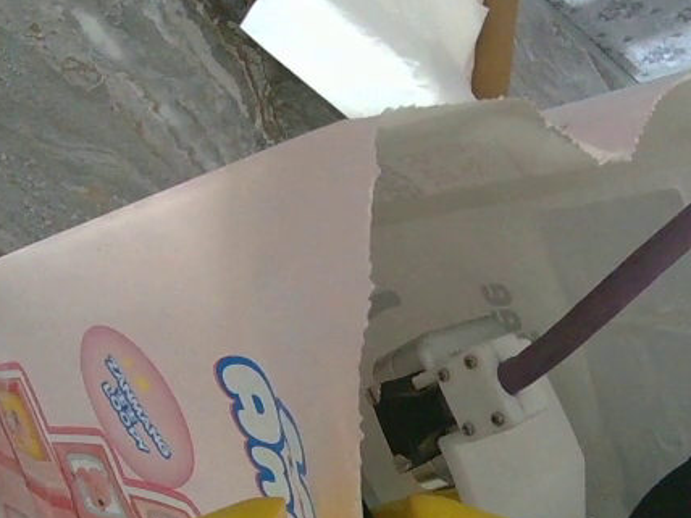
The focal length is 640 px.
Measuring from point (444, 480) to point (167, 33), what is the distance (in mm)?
327

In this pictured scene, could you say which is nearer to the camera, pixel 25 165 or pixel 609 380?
pixel 609 380

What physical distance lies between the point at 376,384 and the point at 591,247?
7.8cm

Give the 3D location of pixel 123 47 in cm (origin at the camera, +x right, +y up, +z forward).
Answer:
(-12.8, 12.2, 36.9)

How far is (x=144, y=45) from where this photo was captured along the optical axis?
378 mm

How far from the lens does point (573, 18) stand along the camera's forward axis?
29.86 inches

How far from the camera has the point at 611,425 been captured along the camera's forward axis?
210mm

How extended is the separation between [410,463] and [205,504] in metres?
0.057

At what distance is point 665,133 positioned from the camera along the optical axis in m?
0.168

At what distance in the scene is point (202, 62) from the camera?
403 mm

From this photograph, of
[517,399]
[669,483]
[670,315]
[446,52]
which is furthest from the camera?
[446,52]

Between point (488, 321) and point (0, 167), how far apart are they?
0.263m

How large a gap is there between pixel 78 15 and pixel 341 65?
155mm

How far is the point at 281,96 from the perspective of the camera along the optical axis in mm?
442

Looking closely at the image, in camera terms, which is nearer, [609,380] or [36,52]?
[609,380]

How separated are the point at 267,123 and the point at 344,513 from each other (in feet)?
1.190

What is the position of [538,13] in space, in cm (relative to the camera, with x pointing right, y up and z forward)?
(20.3, 25.8, 68.2)

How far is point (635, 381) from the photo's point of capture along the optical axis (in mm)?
203

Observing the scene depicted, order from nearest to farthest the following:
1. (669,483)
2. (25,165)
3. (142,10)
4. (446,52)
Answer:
(669,483)
(25,165)
(142,10)
(446,52)

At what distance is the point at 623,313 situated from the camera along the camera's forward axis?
201 millimetres

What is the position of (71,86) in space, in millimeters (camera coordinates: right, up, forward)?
(-149, 94, 346)

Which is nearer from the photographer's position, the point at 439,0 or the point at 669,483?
the point at 669,483

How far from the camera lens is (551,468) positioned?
0.539 feet
